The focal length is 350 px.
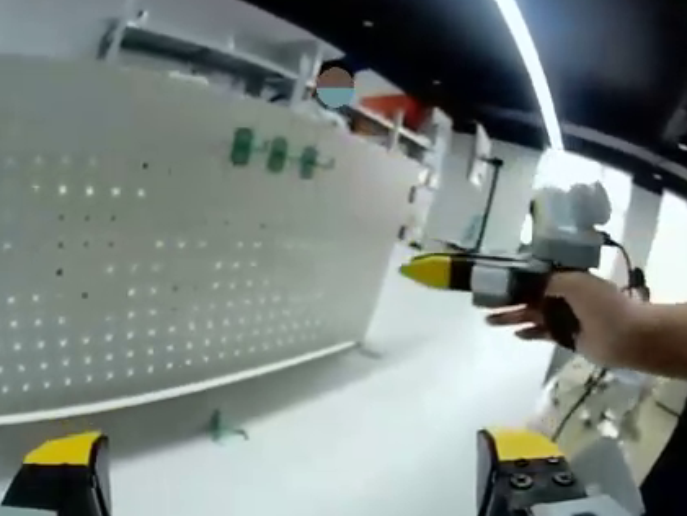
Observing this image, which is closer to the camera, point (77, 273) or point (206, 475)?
point (77, 273)

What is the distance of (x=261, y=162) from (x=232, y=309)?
0.602 ft

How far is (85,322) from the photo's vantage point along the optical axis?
0.269m

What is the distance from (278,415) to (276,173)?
30.6 cm

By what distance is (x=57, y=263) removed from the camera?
23.3cm

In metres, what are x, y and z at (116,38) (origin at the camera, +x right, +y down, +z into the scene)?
(-1.263, -1.340, 1.417)

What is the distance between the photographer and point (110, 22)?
1.707 meters

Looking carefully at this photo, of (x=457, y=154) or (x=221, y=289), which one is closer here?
(x=221, y=289)

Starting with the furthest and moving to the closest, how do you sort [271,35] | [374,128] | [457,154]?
[457,154] → [374,128] → [271,35]

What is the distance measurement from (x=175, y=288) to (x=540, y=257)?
0.359 meters

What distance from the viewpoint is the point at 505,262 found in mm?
278

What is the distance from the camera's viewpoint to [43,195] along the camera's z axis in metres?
0.206

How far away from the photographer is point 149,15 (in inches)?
75.45

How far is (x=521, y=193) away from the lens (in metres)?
4.819

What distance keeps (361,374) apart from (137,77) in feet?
1.773

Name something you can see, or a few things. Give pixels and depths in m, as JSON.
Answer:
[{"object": "white pegboard", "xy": [137, 250], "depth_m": 0.294}]

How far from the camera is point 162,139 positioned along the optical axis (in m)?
0.277

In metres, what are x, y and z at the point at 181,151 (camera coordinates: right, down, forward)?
(-0.151, -0.105, 0.296)
